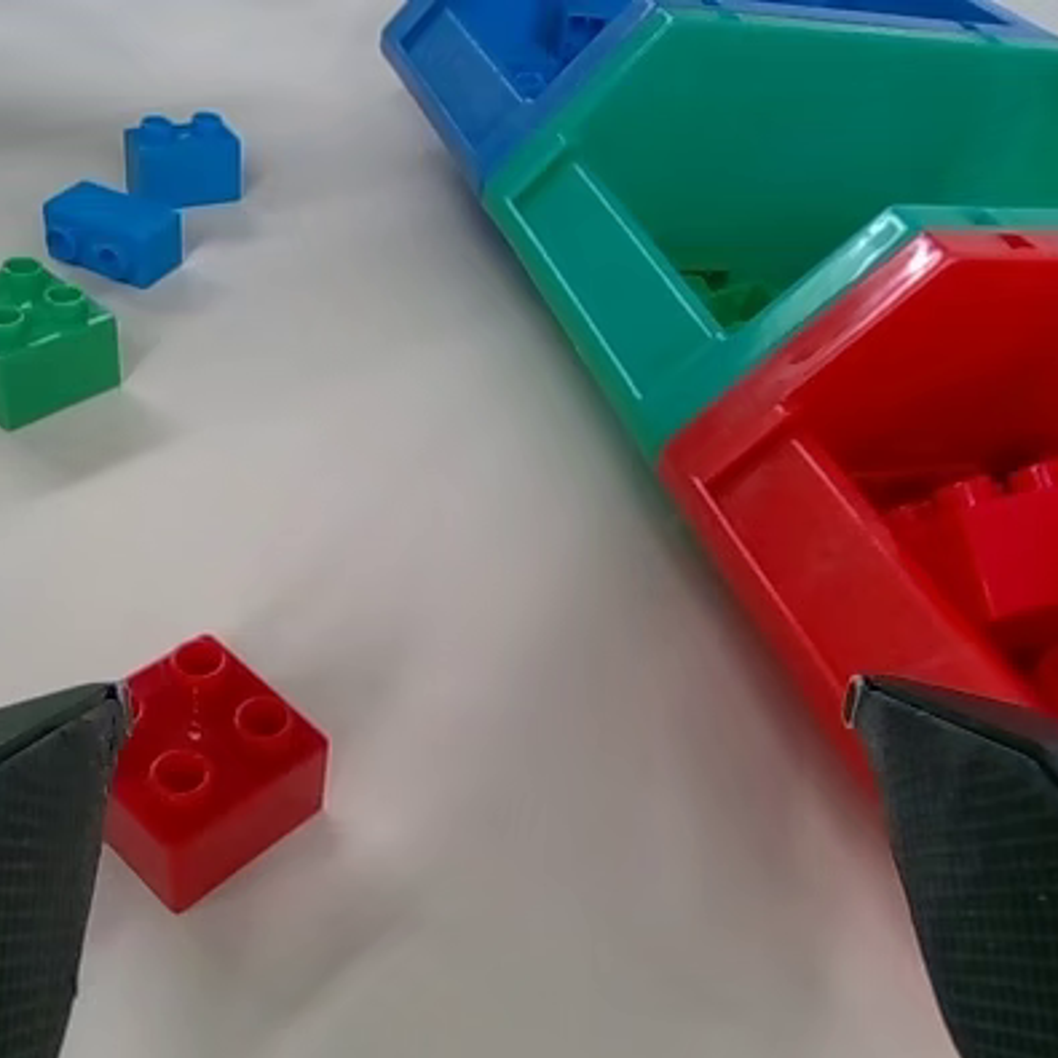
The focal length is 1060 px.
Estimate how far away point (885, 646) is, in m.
0.181
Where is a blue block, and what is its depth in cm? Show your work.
Pixel: (119, 234)
Endpoints: (44, 214), (181, 254)
Size in the image = √((181 - 44)² + (254 - 214)²) = 143 px
Real size ≈ 3.6 cm
Depth = focal length × real size / size in the image = 1060 × 3.6 / 143 = 26.7 cm
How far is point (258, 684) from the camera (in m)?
0.172
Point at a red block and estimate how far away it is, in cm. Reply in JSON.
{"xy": [220, 770], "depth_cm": 16.1}
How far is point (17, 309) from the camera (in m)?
0.230
